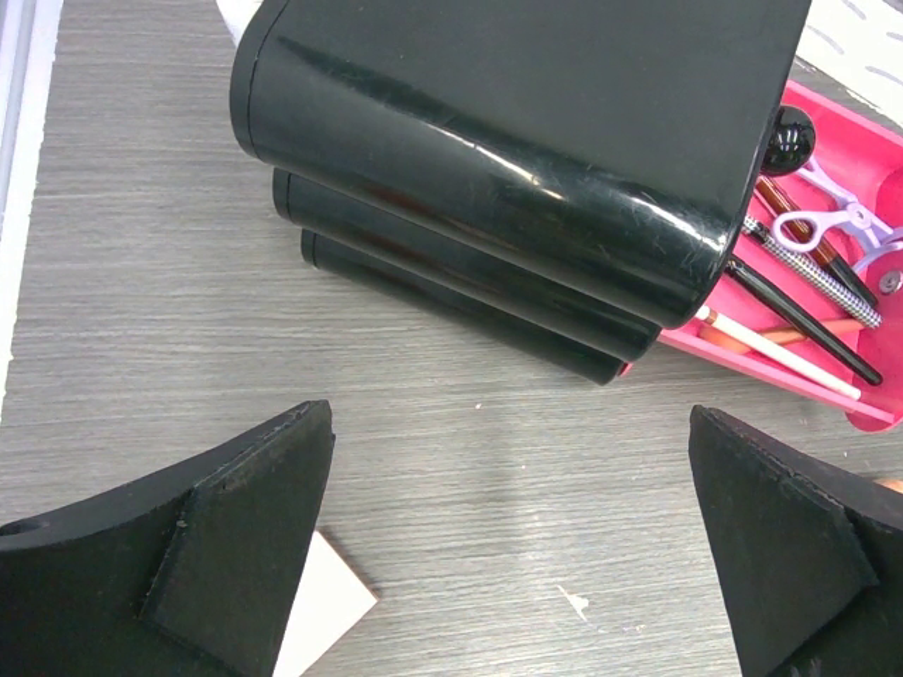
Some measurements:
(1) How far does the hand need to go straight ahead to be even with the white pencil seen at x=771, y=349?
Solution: 0.123 m.
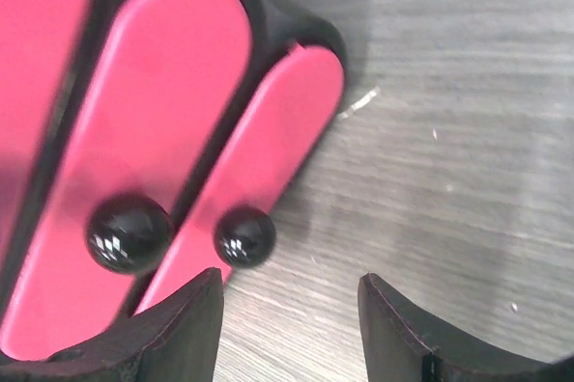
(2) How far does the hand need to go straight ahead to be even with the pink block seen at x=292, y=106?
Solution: 0.072 m.
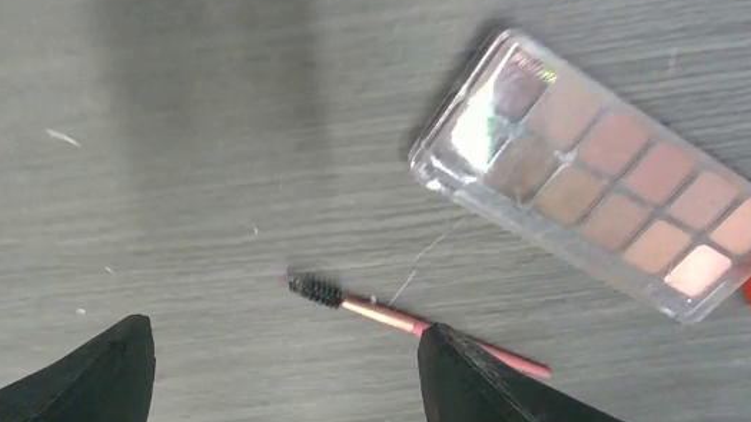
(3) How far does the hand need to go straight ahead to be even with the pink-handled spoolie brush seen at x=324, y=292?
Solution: 0.057 m.
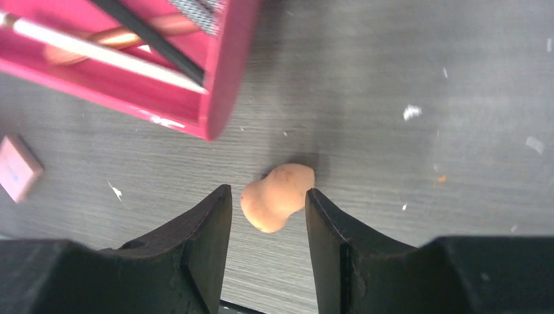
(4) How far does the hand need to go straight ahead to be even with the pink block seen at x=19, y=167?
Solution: 0.122 m.
